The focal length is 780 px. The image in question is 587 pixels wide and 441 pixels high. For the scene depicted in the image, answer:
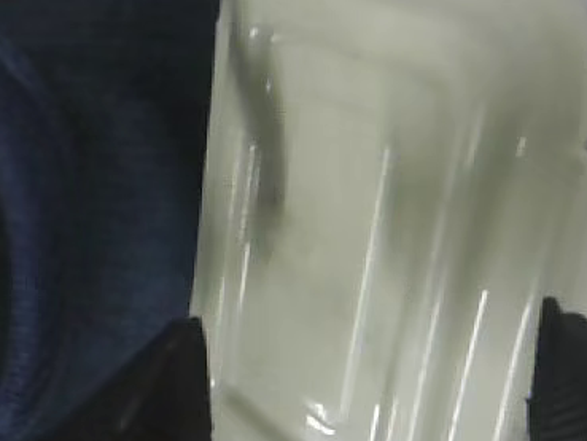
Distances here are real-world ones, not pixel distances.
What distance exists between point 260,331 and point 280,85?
6.6cm

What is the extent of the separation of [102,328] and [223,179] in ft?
0.197

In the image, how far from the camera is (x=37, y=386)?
9.00 inches

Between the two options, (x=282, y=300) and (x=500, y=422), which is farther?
(x=282, y=300)

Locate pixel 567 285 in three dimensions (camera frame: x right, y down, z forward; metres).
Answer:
(0.054, 0.013, 0.151)

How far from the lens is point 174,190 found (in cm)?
24.0

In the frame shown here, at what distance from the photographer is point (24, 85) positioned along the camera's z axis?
0.209 m

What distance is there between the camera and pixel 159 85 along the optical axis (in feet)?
0.774

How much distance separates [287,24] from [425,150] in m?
0.052

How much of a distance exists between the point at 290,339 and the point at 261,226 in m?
0.030

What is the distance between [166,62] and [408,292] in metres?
0.110

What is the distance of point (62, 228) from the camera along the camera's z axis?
0.225 meters

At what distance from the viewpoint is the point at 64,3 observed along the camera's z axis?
220 mm

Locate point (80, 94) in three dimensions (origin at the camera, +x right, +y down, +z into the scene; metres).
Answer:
(-0.059, -0.035, 0.224)

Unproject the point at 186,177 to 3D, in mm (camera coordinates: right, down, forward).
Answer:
(-32, -13, 241)

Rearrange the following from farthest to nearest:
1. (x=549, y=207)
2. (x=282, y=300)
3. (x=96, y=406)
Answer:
(x=282, y=300) → (x=549, y=207) → (x=96, y=406)

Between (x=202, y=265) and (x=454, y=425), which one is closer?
(x=454, y=425)

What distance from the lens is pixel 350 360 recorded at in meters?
0.187

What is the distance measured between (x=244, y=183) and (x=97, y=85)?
5.3cm

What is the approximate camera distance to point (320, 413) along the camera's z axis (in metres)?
0.198

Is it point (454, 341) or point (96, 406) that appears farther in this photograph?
point (454, 341)

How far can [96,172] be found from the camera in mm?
229

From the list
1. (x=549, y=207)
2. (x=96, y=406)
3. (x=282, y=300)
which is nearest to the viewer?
(x=96, y=406)
